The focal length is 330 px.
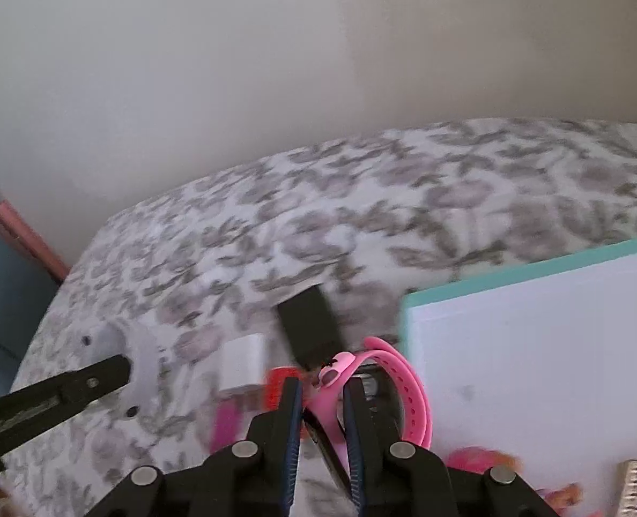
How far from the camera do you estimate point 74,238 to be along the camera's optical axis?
1030mm

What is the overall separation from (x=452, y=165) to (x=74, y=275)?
0.80 meters

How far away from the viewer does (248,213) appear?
42.0cm

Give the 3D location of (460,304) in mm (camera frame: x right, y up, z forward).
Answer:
(94, -29, 203)

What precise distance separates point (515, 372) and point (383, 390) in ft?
0.28

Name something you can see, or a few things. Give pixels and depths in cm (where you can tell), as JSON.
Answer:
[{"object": "teal-rimmed white box", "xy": [554, 266], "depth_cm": 17.5}, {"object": "measuring tape", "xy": [632, 507]}, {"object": "magenta stick", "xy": [227, 424], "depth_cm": 21.6}, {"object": "pink smartwatch", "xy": [388, 383]}, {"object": "white watch", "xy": [136, 367], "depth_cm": 16.6}, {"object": "black rectangular block", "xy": [310, 322], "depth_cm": 22.8}]

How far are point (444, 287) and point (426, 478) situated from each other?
152 mm

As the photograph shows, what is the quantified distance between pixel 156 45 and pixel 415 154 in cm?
45.6

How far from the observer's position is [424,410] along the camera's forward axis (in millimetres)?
115

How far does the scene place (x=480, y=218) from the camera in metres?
0.25

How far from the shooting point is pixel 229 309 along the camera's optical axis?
12.27 inches

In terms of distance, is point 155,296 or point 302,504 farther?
point 155,296

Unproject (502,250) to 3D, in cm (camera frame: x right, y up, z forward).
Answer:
(14.3, 1.0, 22.9)

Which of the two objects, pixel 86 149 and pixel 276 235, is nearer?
pixel 276 235

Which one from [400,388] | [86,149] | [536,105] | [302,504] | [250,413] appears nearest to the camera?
[400,388]

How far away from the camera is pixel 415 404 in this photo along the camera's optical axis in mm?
119

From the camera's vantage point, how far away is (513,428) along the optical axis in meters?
0.14

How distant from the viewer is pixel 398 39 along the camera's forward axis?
354mm
